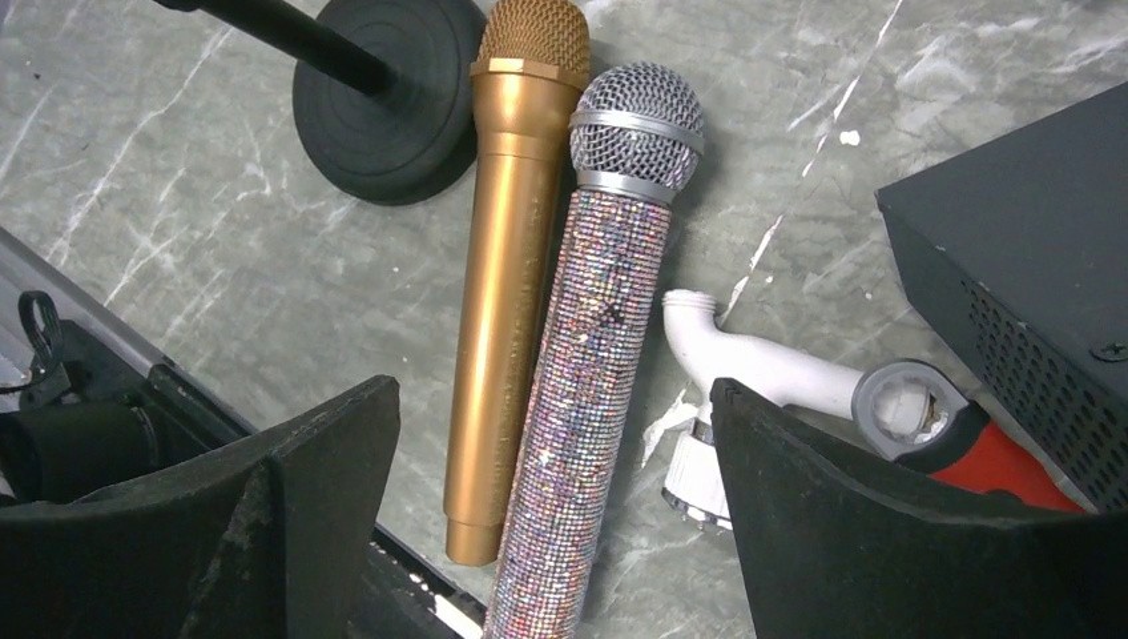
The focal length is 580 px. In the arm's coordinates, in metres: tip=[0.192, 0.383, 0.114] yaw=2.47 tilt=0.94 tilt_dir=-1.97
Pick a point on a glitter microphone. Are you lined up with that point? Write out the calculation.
Glitter microphone: at (592, 360)
Going straight down, the gripper lands at: (625, 371)
Offset right in the image ≈ -0.011 m
Offset up in the image ≈ 0.004 m
Image right, in the arm's axes = (cos(yaw), sin(yaw)) = (cos(2.47), sin(2.47)) = (-0.783, 0.622)
Image up, in the arm's axes = (-sin(yaw), cos(yaw)) = (-0.622, -0.783)
Move = offset right * image right + offset up * image up = -0.011 * (-0.783, 0.622) + 0.004 * (-0.622, -0.783) = (0.006, -0.010) m
Target = tip + move = (0.192, 0.383) + (0.006, -0.010) = (0.198, 0.373) m
Length of the move = sqrt(0.006^2 + (-0.010)^2) = 0.012 m
Lined up (within 0.02 m)? 0.012 < 0.02, so yes
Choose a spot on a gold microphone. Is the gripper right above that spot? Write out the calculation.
Gold microphone: at (511, 225)
Going straight down, the gripper lands at: (625, 371)
Offset right in the image ≈ -0.044 m
Offset up in the image ≈ 0.056 m
Image right, in the arm's axes = (cos(yaw), sin(yaw)) = (cos(2.47), sin(2.47)) = (-0.783, 0.622)
Image up, in the arm's axes = (-sin(yaw), cos(yaw)) = (-0.622, -0.783)
Move = offset right * image right + offset up * image up = -0.044 * (-0.783, 0.622) + 0.056 * (-0.622, -0.783) = (0.000, -0.071) m
Target = tip + move = (0.192, 0.383) + (0.000, -0.071) = (0.192, 0.312) m
Length of the move = sqrt(0.000^2 + (-0.071)^2) = 0.071 m
Lined up (within 0.02 m)? 0.071 >= 0.02, so no
